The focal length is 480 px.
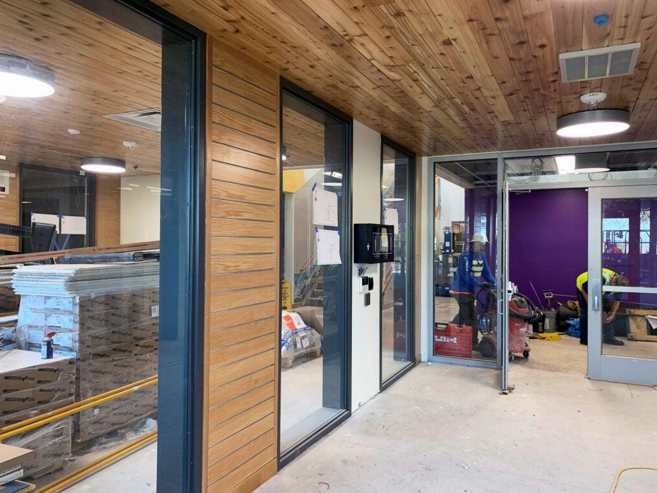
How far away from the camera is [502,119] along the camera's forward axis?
13.1ft

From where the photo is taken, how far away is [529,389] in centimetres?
462

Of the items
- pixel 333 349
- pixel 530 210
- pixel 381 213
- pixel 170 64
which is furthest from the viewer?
pixel 530 210

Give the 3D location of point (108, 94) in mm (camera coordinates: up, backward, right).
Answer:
(1007, -3190, -1456)

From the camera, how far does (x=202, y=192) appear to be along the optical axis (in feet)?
7.55

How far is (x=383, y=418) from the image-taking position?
3858mm

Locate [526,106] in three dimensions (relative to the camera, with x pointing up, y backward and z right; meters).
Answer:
(1.06, -3.64, 1.50)

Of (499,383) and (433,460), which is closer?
(433,460)

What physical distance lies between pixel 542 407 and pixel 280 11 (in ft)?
12.2

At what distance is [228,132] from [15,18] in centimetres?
102

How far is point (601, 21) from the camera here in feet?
7.35

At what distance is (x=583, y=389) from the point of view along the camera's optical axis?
4.65 metres

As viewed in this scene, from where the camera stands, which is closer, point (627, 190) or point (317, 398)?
point (317, 398)

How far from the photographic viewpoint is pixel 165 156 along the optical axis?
7.67 ft

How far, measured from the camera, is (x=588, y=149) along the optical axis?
503 cm

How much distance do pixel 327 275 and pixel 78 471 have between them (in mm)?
2059

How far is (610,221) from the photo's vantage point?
196 inches

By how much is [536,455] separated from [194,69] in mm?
3155

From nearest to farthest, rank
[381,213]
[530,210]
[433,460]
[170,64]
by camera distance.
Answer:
[170,64] → [433,460] → [381,213] → [530,210]

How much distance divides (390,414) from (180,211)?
257cm

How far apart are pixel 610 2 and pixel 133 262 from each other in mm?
2926

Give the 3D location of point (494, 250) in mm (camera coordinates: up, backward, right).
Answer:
(-48, -5509, 1896)

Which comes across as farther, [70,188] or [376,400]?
[376,400]
